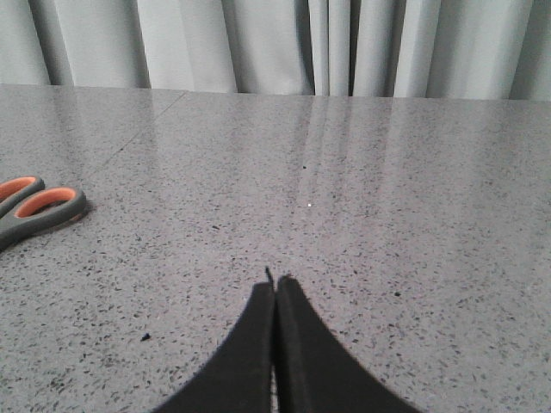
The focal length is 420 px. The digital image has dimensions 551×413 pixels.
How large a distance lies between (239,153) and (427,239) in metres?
0.203

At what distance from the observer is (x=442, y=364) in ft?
0.628

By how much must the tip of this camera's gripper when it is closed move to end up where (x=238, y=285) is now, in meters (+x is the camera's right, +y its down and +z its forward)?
(-0.023, 0.018, 0.120)

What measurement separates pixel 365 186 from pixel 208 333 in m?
0.194

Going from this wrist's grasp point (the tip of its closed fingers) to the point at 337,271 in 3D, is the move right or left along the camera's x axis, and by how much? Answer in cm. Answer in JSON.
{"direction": "right", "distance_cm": 3.4}

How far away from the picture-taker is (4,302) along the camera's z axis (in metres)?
0.225

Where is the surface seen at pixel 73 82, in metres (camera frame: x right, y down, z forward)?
(-0.315, -0.177, 0.653)

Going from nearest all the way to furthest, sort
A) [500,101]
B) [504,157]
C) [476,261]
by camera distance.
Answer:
1. [476,261]
2. [504,157]
3. [500,101]

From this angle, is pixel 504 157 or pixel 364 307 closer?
pixel 364 307

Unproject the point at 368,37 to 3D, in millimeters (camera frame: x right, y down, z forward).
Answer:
(125, -224, 593)

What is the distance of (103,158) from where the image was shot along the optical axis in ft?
1.308

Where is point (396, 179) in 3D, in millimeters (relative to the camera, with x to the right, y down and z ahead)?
(101, -16, 363)

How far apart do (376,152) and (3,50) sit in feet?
1.869

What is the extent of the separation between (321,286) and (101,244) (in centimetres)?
14.4

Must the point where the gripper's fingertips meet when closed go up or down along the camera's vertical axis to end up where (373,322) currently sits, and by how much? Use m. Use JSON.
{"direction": "down", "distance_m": 0.031}

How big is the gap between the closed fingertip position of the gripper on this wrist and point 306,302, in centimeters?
2.1

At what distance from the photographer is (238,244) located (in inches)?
10.74

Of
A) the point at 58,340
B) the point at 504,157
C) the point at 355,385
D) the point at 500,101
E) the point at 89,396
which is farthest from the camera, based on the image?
the point at 500,101

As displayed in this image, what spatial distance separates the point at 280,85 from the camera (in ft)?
2.163

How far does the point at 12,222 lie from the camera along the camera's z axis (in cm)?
27.3

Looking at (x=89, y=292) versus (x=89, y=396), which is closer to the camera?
(x=89, y=396)

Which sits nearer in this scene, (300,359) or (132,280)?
(300,359)

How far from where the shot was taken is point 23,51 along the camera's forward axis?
623mm

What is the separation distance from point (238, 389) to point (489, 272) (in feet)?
0.738

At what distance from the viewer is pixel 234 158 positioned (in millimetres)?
402

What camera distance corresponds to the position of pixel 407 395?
0.178m

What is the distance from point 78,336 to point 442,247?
0.705 ft
